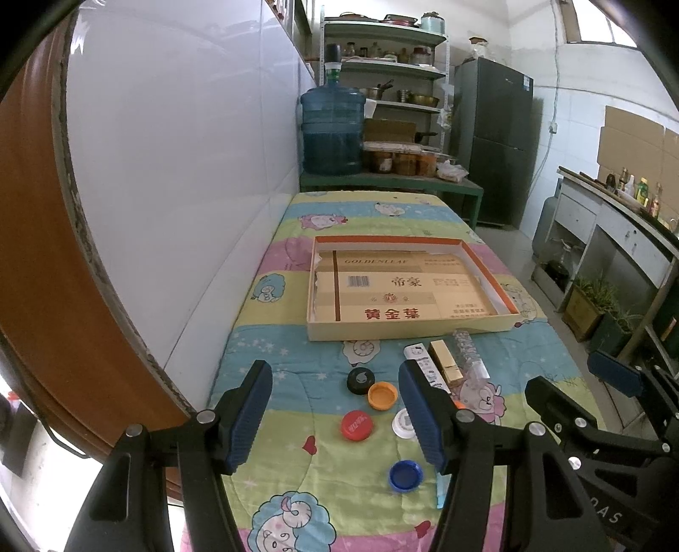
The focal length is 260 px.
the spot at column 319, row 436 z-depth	223 mm
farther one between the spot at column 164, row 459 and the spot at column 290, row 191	The spot at column 290, row 191
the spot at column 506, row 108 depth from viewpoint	1320 mm
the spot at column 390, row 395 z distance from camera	254 mm
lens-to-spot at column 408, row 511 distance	161 mm
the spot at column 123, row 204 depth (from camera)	128 mm
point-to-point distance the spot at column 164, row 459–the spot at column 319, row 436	189 mm
